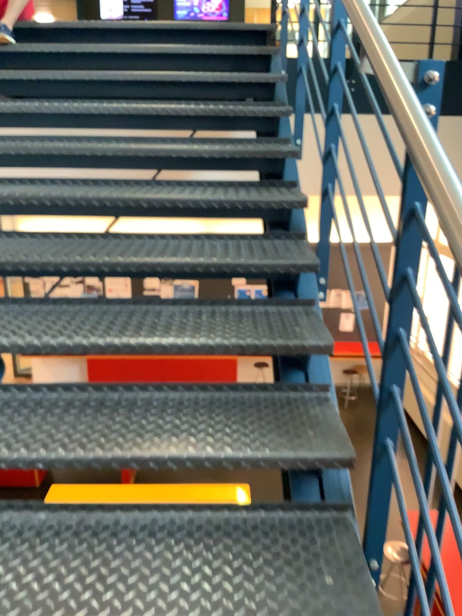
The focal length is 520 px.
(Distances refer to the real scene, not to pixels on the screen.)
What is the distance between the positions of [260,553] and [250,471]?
0.18 meters

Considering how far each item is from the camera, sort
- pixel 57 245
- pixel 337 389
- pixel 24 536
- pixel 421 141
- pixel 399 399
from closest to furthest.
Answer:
1. pixel 421 141
2. pixel 399 399
3. pixel 24 536
4. pixel 337 389
5. pixel 57 245

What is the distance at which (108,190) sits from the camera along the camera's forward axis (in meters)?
2.15

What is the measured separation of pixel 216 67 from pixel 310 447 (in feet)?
7.95

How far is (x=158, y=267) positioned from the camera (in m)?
1.74

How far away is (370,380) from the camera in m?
1.28

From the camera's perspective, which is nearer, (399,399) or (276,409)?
(399,399)

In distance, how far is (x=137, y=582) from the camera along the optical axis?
1.08 metres

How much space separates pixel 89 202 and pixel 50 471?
1.16 meters

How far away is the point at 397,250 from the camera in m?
1.12

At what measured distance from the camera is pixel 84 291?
1.75 m

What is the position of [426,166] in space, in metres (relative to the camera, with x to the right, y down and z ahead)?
(0.24, -0.17, 0.64)

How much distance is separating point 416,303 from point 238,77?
2.26m

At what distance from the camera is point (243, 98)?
2.75m

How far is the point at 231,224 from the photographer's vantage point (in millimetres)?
2020

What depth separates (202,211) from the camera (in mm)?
2066

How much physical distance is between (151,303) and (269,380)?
0.47 metres

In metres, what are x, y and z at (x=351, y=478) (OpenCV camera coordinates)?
(0.30, 0.44, 1.30)

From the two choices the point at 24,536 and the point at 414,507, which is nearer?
the point at 414,507

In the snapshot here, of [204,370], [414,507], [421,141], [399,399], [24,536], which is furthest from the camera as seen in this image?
[204,370]

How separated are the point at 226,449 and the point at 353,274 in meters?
0.64

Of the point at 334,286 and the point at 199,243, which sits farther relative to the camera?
the point at 199,243

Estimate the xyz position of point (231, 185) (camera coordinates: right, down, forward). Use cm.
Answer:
(0, -49, 220)
